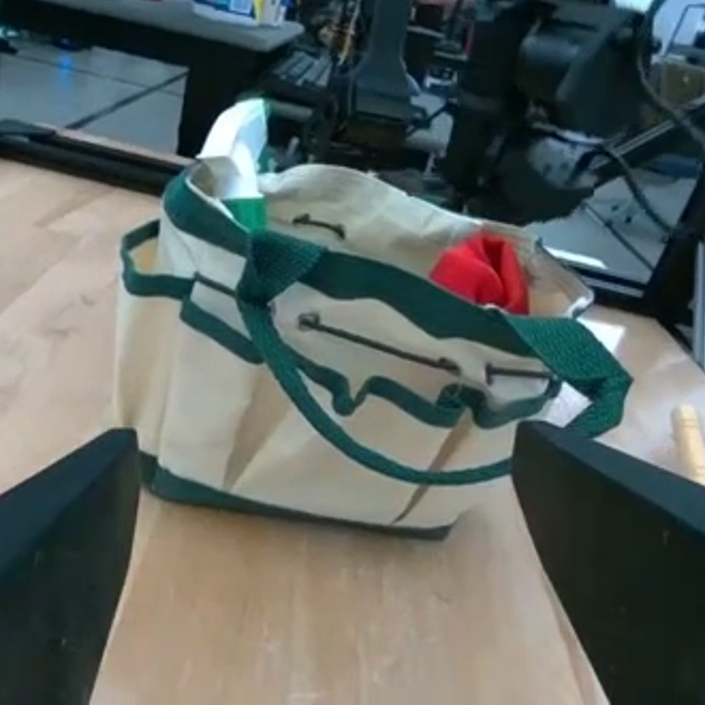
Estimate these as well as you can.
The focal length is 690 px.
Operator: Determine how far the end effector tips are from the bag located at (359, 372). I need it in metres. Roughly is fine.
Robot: around 0.15 m
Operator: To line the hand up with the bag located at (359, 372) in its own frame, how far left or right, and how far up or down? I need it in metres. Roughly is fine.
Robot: right 0.03 m / down 0.05 m
